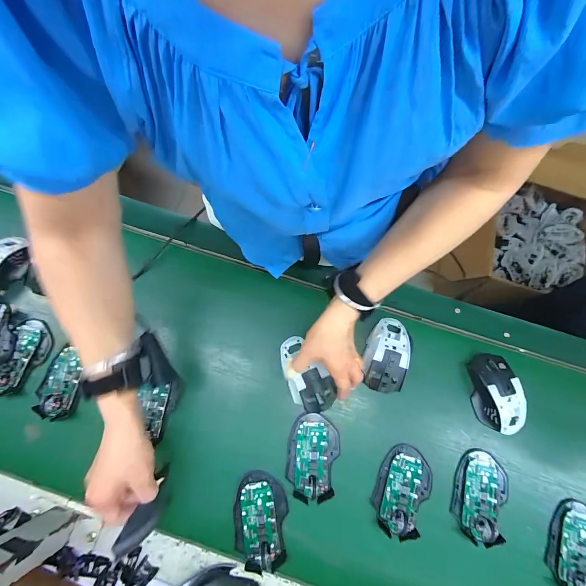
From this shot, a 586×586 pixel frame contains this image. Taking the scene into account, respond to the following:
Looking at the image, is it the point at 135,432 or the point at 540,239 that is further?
the point at 540,239

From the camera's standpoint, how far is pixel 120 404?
1.062ft

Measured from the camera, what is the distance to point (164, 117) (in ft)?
0.663

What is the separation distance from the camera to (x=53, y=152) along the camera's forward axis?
207 millimetres

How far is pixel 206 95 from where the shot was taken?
0.180 m

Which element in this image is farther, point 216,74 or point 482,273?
point 482,273

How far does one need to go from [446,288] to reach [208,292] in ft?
2.434

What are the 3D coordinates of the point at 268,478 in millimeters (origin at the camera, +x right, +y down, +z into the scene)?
(-36, 268, 451)

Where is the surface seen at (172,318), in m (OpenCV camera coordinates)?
(-0.208, 0.044, 0.538)

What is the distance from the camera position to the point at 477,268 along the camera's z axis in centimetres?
92.1

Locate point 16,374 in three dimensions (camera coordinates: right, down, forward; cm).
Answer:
(-41.7, 12.3, 47.0)

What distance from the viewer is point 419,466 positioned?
0.452 m

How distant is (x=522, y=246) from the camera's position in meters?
1.074

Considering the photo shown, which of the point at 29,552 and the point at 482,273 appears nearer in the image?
the point at 29,552

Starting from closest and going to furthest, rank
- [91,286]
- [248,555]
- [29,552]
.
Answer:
[91,286], [29,552], [248,555]

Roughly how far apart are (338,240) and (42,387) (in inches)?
19.16

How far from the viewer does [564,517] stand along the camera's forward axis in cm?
44.4

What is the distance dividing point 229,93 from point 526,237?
125.1cm

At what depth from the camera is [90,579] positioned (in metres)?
0.409

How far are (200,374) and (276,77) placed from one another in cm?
47.1

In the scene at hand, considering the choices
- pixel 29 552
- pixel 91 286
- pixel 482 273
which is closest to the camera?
pixel 91 286

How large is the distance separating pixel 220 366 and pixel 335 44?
43.5 centimetres

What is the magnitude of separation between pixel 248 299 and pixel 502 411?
17.21 inches
